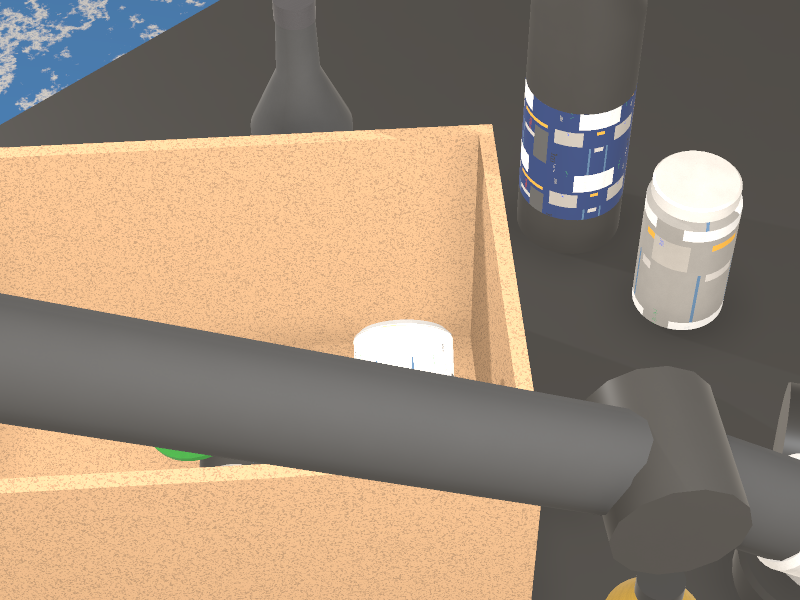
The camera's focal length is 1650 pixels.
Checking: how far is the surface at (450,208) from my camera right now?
1.22 metres

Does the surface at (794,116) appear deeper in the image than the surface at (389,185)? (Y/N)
Y

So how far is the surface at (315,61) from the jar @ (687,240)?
0.31 metres

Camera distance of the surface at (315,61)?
1.17 metres

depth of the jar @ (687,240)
1.25 metres

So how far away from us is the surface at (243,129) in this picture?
1.50 metres

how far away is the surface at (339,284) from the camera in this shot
1.27 metres

